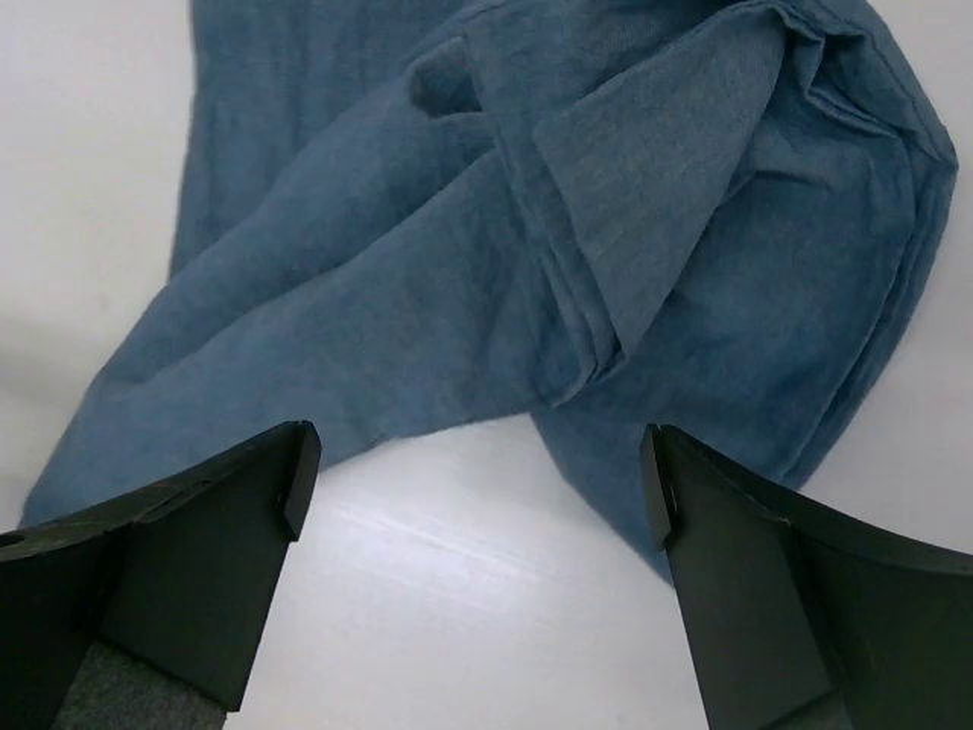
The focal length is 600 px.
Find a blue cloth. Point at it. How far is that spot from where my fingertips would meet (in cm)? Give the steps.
Where the fingertips would meet: at (476, 437), depth ≈ 14.9 cm
Blue cloth: at (596, 216), depth ≈ 17.6 cm
Ahead = object depth − fingertip depth = 17.6 − 14.9 = 2.7 cm
Right of the fingertips ≈ 3.4 cm
Down from the fingertips ≈ -6.1 cm
Straight-line distance = √(ahead² + right² + down²) = √(2.7² + 3.4² + (-6.1)²) = 7.5 cm
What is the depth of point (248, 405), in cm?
22.6
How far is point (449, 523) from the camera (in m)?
0.272
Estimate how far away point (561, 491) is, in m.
0.259
